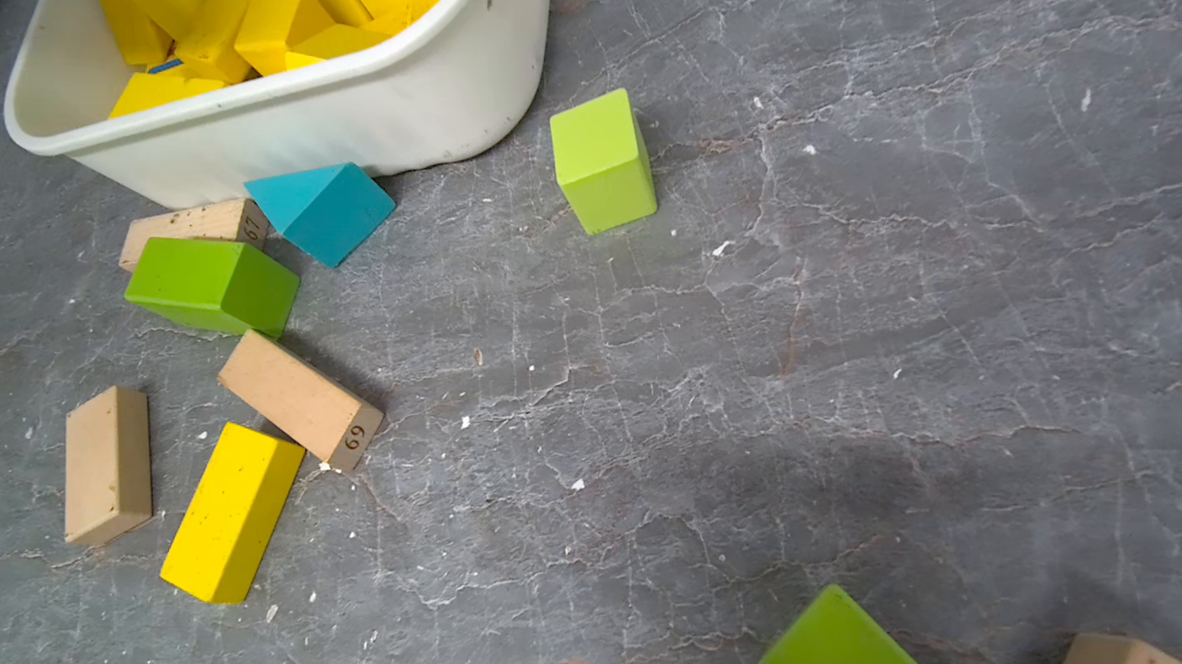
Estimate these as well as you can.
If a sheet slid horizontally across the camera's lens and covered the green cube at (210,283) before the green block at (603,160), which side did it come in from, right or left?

Left.

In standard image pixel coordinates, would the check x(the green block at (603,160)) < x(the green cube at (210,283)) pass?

No.

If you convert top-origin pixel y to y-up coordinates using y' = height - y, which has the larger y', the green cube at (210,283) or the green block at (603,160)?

The green block.

